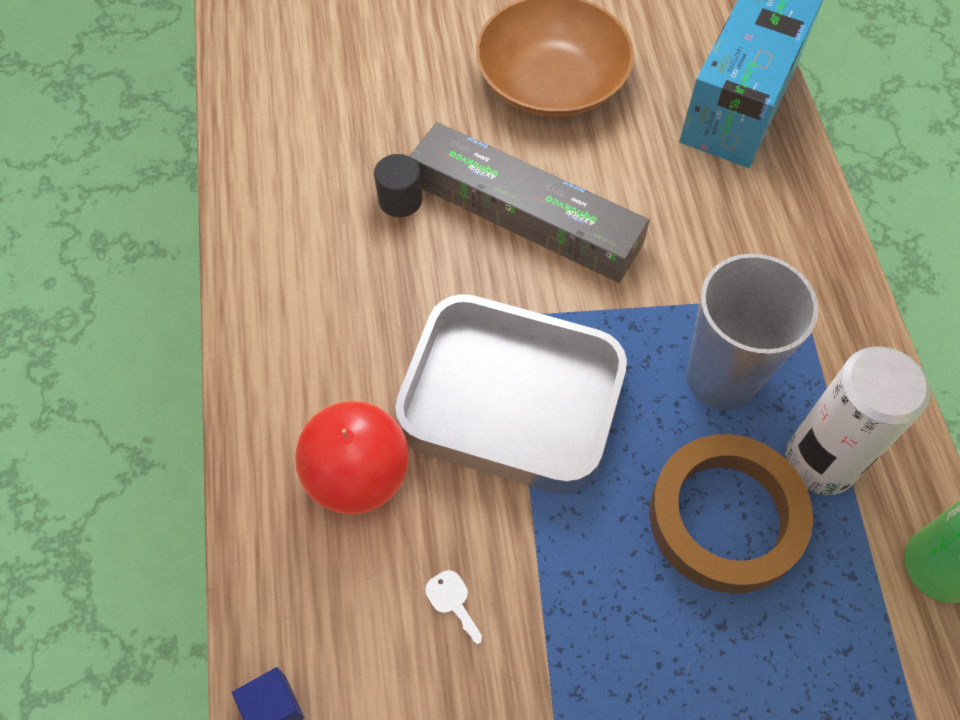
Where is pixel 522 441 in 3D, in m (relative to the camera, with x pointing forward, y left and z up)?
(0.710, -0.031, -0.060)

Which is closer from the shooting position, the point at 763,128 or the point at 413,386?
the point at 413,386

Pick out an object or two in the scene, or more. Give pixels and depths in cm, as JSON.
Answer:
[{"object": "cup", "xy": [750, 317], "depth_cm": 70.6}]

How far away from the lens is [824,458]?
2.116ft

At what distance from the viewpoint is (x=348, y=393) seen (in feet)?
2.405

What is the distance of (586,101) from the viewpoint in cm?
85.8

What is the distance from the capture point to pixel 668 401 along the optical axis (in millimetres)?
728

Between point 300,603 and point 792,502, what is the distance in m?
0.345

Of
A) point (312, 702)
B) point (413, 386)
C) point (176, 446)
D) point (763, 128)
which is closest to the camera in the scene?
point (312, 702)

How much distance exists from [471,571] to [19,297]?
110.1 centimetres

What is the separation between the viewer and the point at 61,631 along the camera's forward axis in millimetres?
1248

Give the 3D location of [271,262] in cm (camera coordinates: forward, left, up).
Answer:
(78.8, 17.0, 8.0)

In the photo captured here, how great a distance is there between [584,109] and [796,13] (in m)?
0.193

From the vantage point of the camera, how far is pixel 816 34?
68.43 inches

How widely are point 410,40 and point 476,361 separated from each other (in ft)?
1.138

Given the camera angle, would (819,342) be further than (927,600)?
Yes

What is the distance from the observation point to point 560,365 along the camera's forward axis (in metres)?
0.739

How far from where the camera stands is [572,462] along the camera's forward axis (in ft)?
2.303
